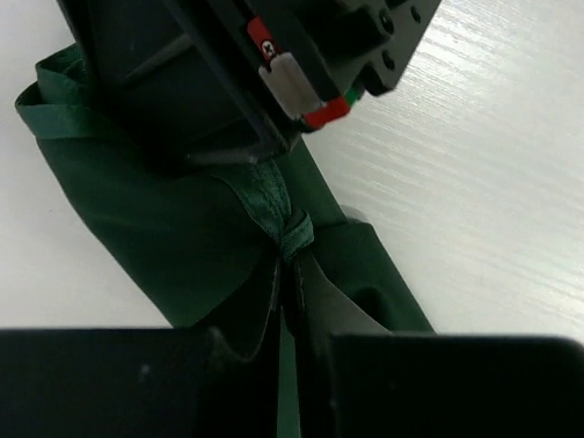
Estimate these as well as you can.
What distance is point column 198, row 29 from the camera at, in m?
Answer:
0.067
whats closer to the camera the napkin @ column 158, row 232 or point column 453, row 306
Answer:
napkin @ column 158, row 232
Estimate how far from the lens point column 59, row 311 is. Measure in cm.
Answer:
18.7
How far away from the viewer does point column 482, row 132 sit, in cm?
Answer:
14.6
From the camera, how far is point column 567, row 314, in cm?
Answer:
17.6
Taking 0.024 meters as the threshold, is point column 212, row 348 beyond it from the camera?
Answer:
yep
